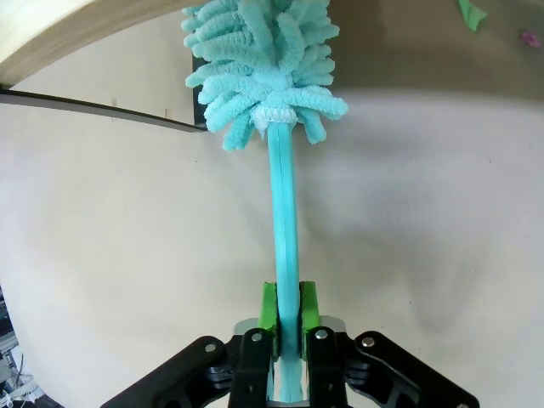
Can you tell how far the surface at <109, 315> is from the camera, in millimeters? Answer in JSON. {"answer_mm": 289}
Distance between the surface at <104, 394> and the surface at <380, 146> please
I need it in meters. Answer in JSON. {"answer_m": 0.432}
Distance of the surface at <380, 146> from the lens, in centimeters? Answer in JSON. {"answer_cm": 17.7}
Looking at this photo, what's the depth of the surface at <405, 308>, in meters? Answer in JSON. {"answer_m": 0.183}
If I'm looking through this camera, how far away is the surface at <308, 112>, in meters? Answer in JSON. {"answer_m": 0.124}
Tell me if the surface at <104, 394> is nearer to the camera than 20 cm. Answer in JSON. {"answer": false}
